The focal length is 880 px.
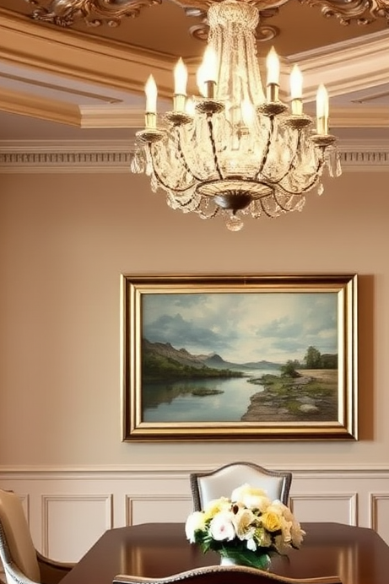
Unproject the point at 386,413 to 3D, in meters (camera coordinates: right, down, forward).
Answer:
(1.29, 0.81, 5.81)

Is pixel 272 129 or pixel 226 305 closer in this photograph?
pixel 272 129

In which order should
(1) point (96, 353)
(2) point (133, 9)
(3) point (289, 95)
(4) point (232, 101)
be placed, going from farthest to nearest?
1. (1) point (96, 353)
2. (3) point (289, 95)
3. (2) point (133, 9)
4. (4) point (232, 101)

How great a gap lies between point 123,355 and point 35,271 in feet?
2.77

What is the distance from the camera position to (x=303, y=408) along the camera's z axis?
580 cm

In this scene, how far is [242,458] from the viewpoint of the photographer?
5.85 m

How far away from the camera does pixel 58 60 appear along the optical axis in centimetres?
476

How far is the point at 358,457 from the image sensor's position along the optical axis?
19.0ft

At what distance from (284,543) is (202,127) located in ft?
4.98

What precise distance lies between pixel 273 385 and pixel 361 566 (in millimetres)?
2385

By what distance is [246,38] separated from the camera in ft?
11.5

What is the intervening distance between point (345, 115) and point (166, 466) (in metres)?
2.56

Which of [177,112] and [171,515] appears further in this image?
[171,515]

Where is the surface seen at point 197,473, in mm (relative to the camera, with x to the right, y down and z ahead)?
(22, 1066, 5150)

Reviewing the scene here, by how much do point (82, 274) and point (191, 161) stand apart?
282 cm

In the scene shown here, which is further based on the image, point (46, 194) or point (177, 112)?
point (46, 194)

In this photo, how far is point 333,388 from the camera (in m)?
5.80

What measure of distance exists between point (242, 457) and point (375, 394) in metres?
0.99

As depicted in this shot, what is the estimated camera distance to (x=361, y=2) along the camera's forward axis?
13.5 ft

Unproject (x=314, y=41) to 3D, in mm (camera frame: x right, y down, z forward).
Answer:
(643, -1340, 4671)

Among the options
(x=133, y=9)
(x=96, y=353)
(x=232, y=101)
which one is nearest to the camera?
(x=232, y=101)

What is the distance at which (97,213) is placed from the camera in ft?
19.7

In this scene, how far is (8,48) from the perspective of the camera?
15.0 feet
